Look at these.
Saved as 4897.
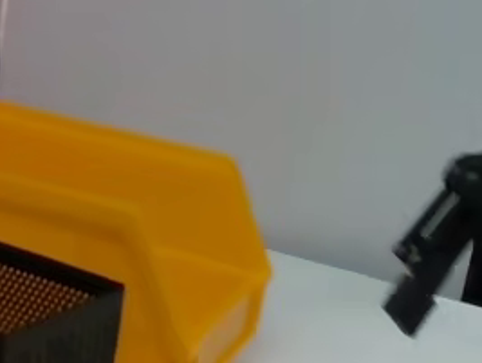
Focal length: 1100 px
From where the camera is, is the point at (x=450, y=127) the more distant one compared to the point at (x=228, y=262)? Yep
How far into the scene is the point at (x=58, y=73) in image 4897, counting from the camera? It's 91.1 centimetres away.
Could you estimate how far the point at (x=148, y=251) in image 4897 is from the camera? The depth is 48.8 centimetres.
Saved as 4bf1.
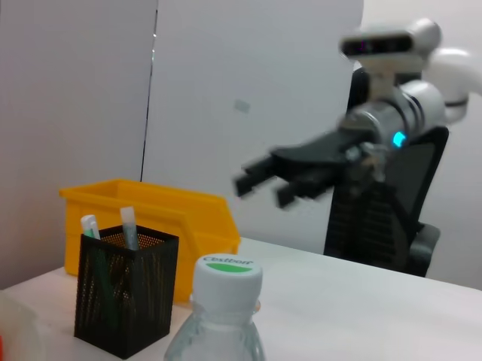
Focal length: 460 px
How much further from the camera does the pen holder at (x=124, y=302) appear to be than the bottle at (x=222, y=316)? The gap is 24.2 centimetres.
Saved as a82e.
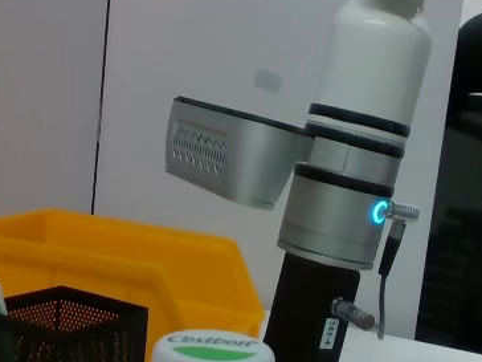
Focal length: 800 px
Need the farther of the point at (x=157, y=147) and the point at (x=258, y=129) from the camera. It's the point at (x=157, y=147).
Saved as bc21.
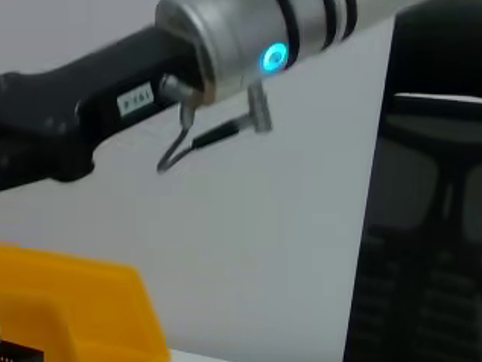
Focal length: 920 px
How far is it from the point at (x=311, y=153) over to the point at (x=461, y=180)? That's roughly 96.5 centimetres.
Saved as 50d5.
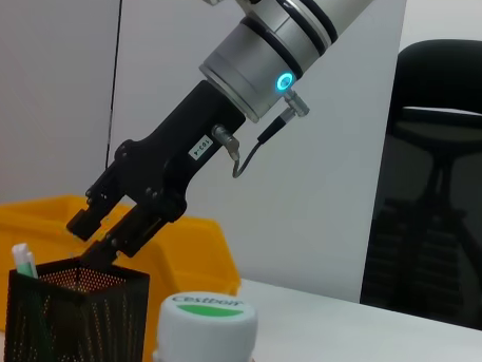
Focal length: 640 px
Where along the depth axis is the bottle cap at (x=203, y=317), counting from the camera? 19.0 centimetres or so.
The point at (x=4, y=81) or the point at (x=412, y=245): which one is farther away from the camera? The point at (x=412, y=245) is the more distant one.
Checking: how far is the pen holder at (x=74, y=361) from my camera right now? The depth is 42.8 centimetres.
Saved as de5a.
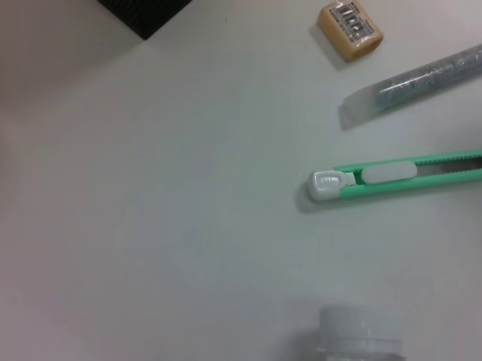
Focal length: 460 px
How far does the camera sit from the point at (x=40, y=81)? Looks like 24.6 centimetres.
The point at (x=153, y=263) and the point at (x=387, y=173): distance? They're about 12.2 centimetres apart.
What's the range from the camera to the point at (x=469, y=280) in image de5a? It's roughly 22.7 centimetres from the lens.
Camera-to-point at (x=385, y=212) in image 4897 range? That's 86.6 centimetres.
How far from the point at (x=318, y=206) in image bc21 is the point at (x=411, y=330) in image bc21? Close to 93.8 centimetres.
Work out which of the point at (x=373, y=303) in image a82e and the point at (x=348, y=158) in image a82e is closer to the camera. Pretty sure it's the point at (x=348, y=158) in image a82e.
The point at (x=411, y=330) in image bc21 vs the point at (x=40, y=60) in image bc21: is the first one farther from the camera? Yep
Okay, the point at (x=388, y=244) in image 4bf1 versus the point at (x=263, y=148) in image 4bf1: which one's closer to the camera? the point at (x=263, y=148) in image 4bf1
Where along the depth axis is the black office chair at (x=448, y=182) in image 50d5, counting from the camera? About 175.1 centimetres.
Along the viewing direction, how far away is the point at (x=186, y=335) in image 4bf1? About 20.5 centimetres.
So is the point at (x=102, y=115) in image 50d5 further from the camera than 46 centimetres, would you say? Yep
